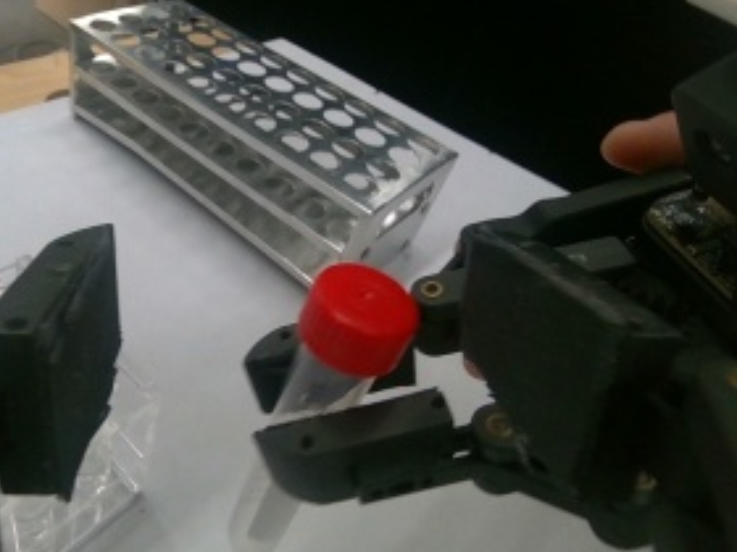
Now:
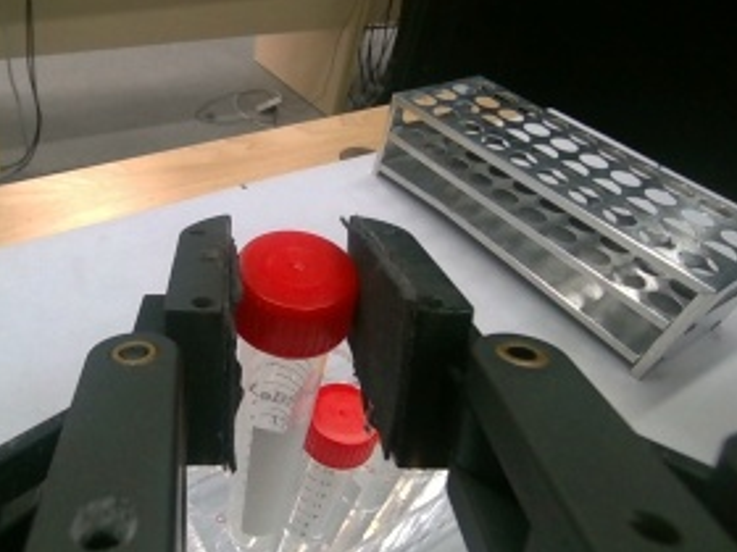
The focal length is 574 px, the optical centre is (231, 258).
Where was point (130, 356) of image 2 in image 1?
on the gripper
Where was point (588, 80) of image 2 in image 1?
[346, 17]
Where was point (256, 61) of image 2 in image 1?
[38, 9]
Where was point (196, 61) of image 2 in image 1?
out of view
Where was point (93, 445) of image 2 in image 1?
on the gripper
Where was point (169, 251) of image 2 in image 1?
out of view
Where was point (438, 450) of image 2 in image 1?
on the gripper
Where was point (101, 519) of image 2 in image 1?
on the gripper
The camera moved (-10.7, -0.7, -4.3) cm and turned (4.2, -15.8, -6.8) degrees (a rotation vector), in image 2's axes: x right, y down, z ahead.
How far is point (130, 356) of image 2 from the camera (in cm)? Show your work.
Same point in image 1: it moves with the camera, so can't triangulate
Estimated depth: about 7.4 cm
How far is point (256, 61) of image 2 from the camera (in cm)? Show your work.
Same point in image 1: (38, 9)
Lens distortion: small
With the camera's turn undone = (38, 9) rotated by (-4.2, 15.8, 6.8) degrees = (231, 57)
Parallax in x = 231 - 256 = -25 px
Pixels from centre = 231 - 231 = 0 px
Depth = (focal length * move right - pixels from centre * move ahead) / parallax = (574 * (-10.7) - 0 * (-4.3)) / (-25) = (-6141.8 - 0) / (-25) = -6141.8 / (-25) = 245.7 cm
